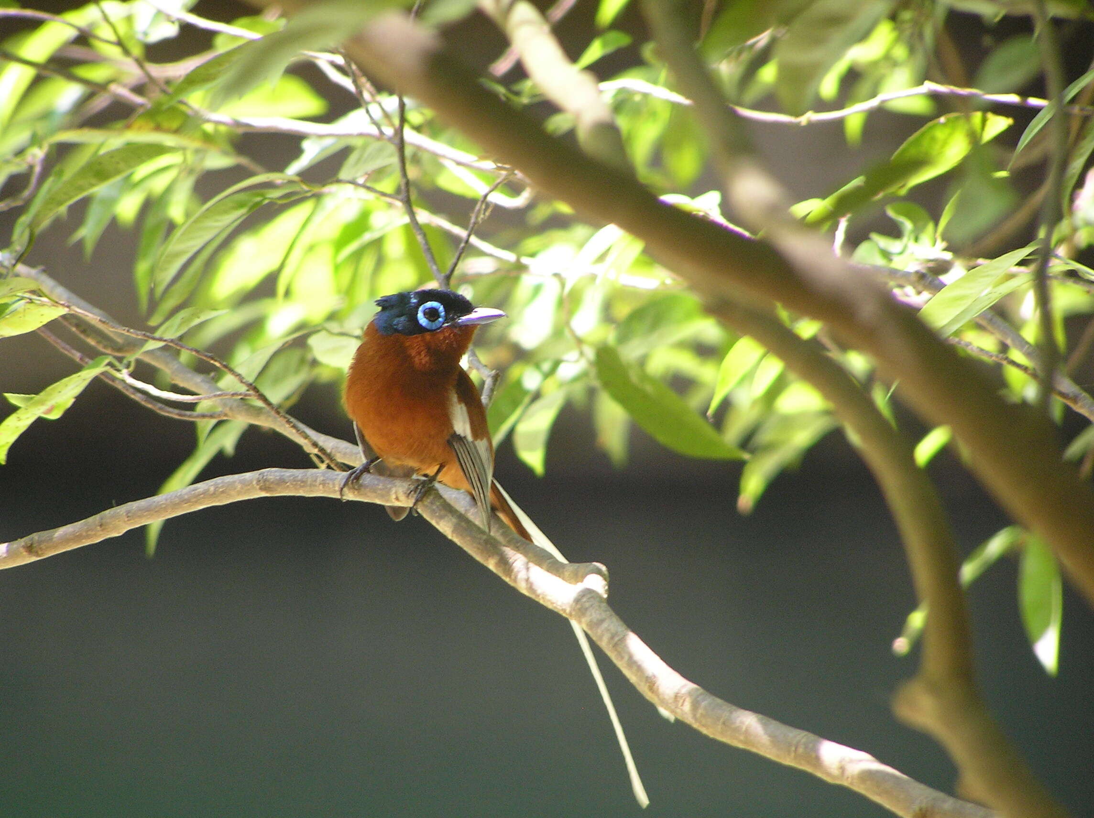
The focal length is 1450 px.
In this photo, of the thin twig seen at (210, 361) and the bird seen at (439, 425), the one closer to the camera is the thin twig.
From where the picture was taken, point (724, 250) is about 22.8cm away.
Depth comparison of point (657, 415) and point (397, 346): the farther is point (397, 346).
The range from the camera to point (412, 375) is 53.4cm.
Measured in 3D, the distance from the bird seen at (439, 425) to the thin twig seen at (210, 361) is 14.6cm.
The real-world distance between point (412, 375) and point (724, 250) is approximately 31.5cm.
